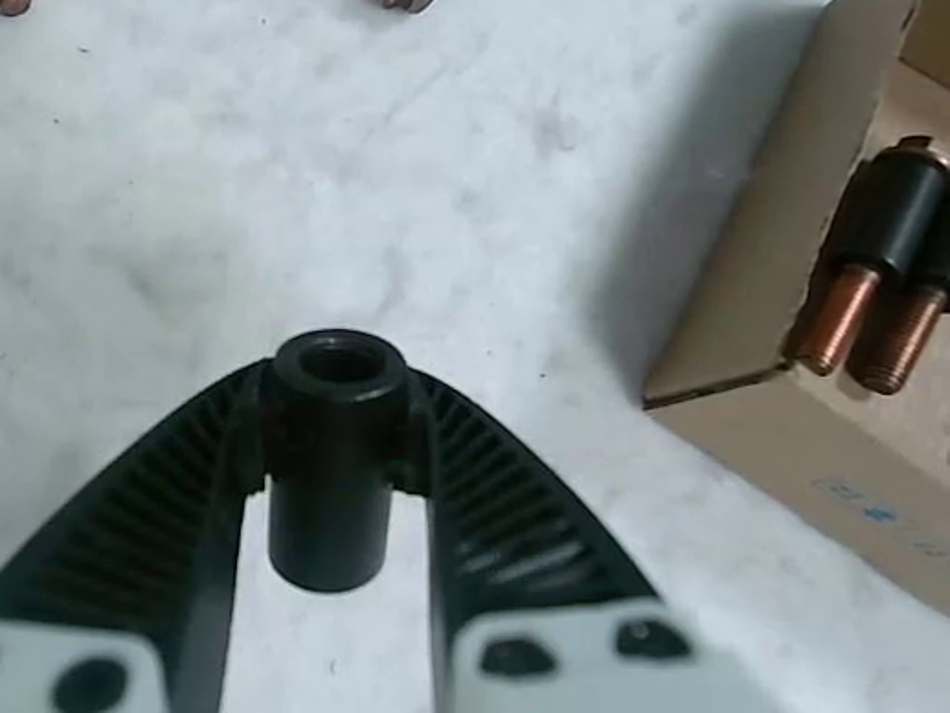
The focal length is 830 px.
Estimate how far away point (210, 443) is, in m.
0.112
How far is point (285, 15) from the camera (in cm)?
21.0
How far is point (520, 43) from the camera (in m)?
0.220
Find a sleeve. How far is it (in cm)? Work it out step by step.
Pixel: (329, 475)
Endpoints: (343, 331), (343, 590)
Apparent size = 590 − 331 = 259 px
Physical size ≈ 4.1 cm
Distance from the camera = focal length × physical size ÷ apparent size = 830 × 4.1 ÷ 259 = 13.1 cm
